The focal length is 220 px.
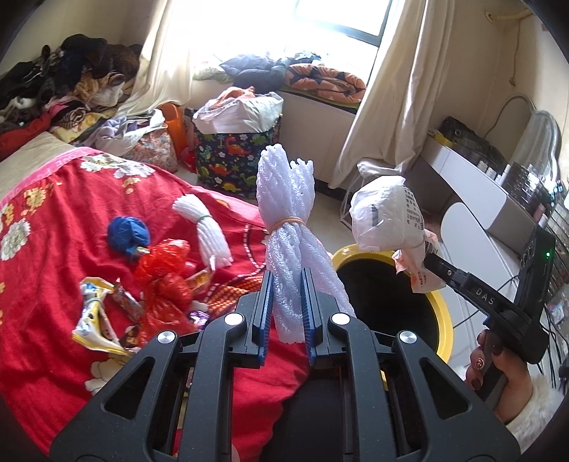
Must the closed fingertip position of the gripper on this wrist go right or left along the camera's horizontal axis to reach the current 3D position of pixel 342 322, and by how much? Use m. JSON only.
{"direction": "right", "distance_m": 0.022}

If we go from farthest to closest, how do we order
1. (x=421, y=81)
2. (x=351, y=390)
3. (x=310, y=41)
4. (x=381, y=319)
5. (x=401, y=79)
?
(x=310, y=41) > (x=401, y=79) > (x=421, y=81) > (x=381, y=319) > (x=351, y=390)

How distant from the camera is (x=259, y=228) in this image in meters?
0.370

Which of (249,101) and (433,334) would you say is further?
(249,101)

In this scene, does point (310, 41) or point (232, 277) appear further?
point (310, 41)

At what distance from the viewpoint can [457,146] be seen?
917 millimetres

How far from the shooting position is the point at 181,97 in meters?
1.324

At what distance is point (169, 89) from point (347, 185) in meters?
1.500

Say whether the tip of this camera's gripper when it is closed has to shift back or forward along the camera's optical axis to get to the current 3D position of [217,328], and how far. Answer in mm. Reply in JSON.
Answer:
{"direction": "back", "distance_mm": 59}

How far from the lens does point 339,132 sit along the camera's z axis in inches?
52.17

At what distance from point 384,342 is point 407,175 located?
53.34 inches

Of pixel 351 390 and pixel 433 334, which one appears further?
pixel 433 334

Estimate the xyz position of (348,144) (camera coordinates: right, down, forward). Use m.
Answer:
(0.382, -0.482, 1.195)

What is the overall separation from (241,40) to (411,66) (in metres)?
1.320

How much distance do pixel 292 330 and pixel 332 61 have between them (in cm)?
165.5

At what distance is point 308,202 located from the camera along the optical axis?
15.7 cm

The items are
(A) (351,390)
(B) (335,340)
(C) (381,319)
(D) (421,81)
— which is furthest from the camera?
(D) (421,81)

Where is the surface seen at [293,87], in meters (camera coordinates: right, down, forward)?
(0.060, -0.916, 1.243)

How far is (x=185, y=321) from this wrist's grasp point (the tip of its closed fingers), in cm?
12.5

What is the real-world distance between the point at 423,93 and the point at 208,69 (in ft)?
4.866

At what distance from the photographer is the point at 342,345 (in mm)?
69

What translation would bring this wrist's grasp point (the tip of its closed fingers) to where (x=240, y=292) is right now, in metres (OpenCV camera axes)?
(-0.056, 0.050, 0.138)

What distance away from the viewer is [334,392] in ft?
0.688

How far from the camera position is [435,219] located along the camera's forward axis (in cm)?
112.6

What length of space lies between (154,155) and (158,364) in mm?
1425

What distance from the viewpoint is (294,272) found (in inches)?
4.81

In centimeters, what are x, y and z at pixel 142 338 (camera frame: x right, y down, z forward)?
(-14.0, 11.1, 16.2)
